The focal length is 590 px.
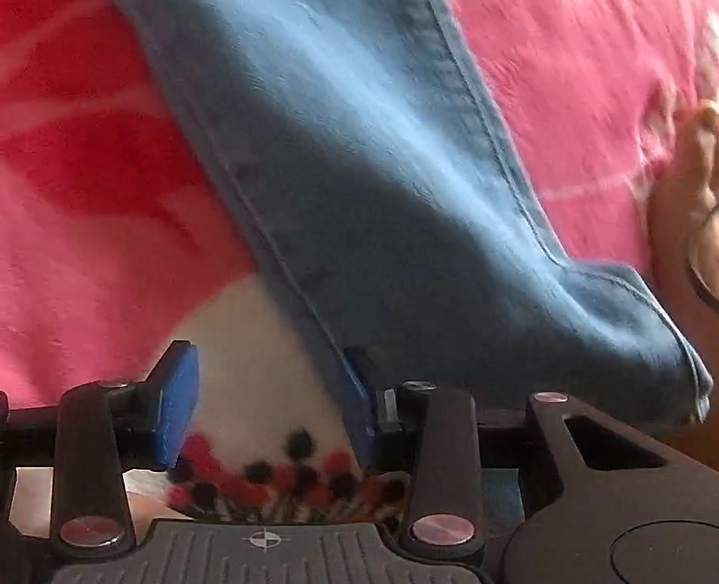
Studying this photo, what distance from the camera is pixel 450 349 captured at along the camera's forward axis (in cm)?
19.7

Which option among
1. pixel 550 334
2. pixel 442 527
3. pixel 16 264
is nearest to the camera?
pixel 442 527

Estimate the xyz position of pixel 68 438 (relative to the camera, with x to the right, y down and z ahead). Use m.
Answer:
(-0.042, 0.023, 0.080)

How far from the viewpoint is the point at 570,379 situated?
205mm

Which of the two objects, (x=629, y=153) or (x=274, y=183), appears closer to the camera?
(x=274, y=183)

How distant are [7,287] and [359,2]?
163mm

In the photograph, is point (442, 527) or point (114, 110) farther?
point (114, 110)

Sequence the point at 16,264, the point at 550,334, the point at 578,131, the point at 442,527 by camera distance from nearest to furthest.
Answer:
the point at 442,527 < the point at 16,264 < the point at 550,334 < the point at 578,131

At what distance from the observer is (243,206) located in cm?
18.7

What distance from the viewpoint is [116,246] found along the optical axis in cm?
17.8

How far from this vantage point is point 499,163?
0.722 feet

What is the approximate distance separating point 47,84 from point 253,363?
0.116 metres

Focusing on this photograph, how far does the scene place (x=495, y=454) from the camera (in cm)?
10.0

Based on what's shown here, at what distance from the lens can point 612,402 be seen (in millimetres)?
213

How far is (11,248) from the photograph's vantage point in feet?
0.536

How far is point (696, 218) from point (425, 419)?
0.748ft

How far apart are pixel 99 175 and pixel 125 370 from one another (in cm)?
6.3

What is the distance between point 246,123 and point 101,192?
0.052 m

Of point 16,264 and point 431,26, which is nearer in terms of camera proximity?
point 16,264

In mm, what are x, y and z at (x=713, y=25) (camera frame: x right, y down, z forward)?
(234, -157, 305)

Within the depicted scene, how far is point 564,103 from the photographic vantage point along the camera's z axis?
0.243 meters

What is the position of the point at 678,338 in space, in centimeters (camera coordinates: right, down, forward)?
(13.1, 2.2, 22.0)

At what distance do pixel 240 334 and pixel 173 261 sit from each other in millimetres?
32
